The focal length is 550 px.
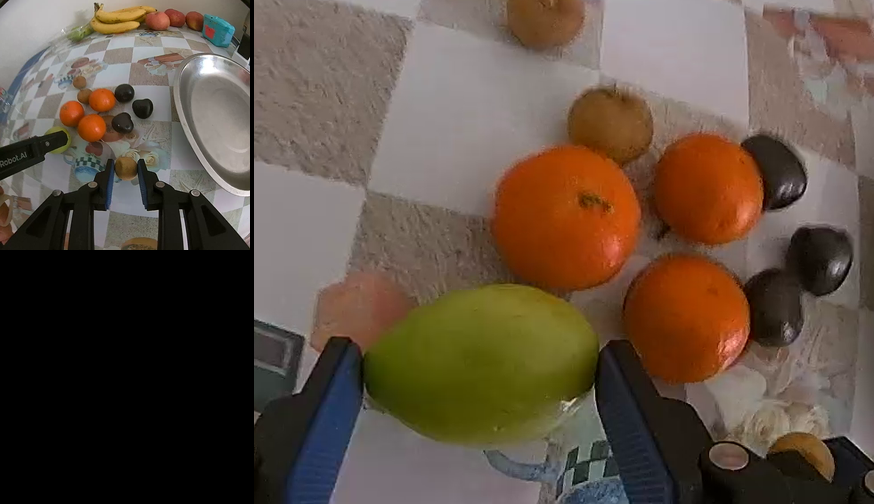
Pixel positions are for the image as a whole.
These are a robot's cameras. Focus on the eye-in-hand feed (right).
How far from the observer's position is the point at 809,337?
19.8 cm

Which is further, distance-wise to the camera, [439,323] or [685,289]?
[685,289]

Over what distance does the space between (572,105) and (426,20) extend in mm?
57

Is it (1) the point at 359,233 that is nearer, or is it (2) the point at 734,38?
(1) the point at 359,233

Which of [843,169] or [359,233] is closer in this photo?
[359,233]

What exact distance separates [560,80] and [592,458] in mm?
122

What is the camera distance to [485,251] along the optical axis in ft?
0.52

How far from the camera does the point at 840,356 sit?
7.99 inches

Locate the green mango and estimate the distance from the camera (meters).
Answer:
[482, 366], 0.114 meters

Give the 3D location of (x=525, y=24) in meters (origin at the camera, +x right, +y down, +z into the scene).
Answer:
(-0.011, -0.072, 0.164)

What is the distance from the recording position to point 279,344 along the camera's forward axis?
0.13 m

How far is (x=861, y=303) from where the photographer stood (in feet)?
0.70

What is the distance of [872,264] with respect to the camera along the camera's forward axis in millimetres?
220

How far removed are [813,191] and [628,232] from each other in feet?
0.38

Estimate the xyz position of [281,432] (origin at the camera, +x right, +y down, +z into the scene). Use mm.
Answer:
(-46, 32, 80)

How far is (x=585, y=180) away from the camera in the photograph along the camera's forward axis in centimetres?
13.9

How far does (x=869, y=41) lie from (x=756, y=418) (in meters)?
0.21

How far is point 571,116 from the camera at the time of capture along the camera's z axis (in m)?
0.16
